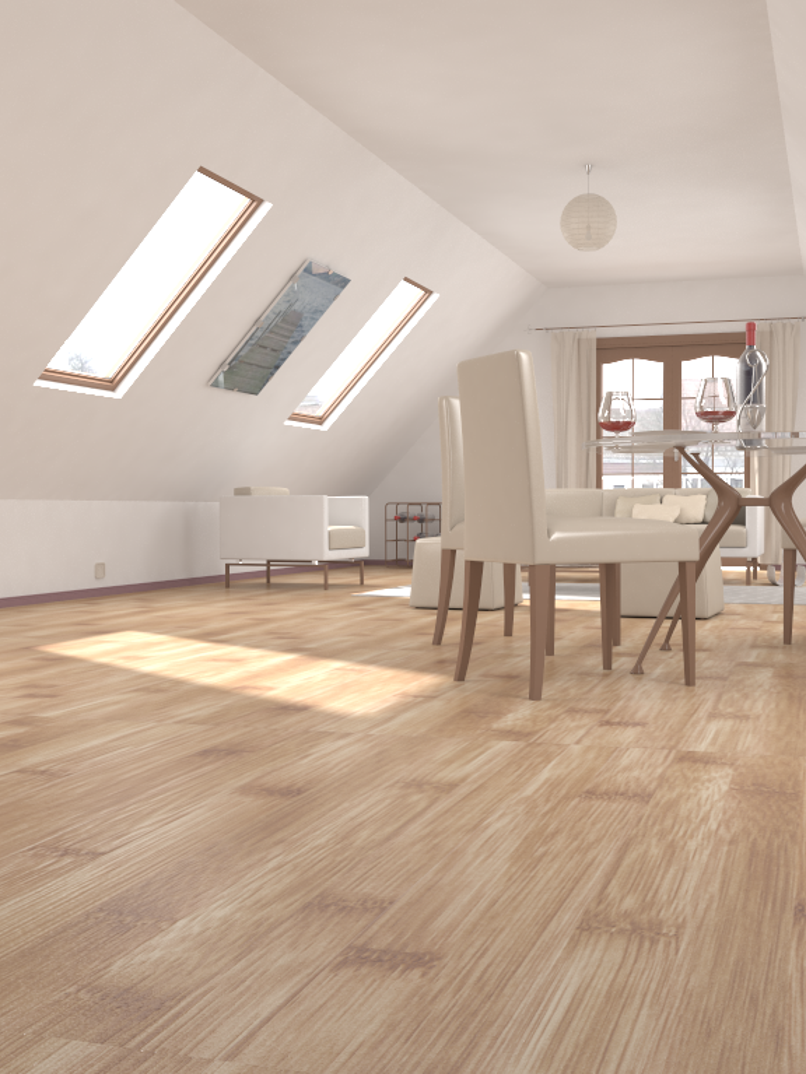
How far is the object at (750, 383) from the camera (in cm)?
429.3
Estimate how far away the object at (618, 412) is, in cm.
439.0
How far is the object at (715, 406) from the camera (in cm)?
394.3
